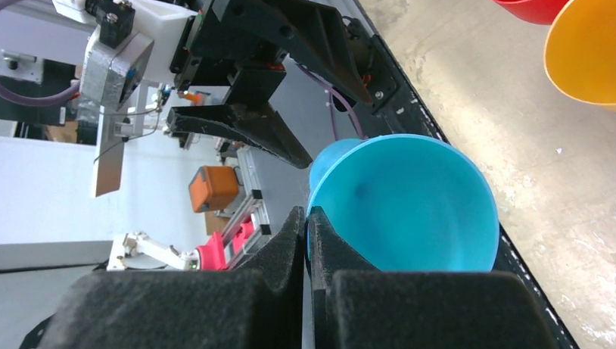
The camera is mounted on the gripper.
From the point at [132, 227], how far is the point at [452, 69]?
a: 36 ft
b: 17 ft
c: 4 ft
d: 8 ft
Answer: d
How far is the point at [397, 229] from the point at [143, 177]?
a: 14 ft
b: 9 ft
Answer: b
What's the 3D distance the point at [7, 138] to the point at [525, 171]?
a: 5 ft
b: 10 ft
c: 21 ft
d: 44 ft
Answer: b
The point at [132, 227] — depth?
a: 37 ft
b: 8 ft
c: 17 ft
Answer: b
Which sits in front relative to the camera, the point at [525, 171] or the point at [452, 69]?
a: the point at [525, 171]
b: the point at [452, 69]
Answer: a
What is the depth value of the point at [207, 169]?
a: 15 ft
b: 3 ft
c: 5 ft
d: 8 ft
Answer: c
Please report the distance between the lens and the point at [143, 177].
a: 8 ft
b: 4 ft
Answer: a
What's the distance to the point at [7, 138] from the camera position?
a: 14 ft
b: 7 ft
Answer: b
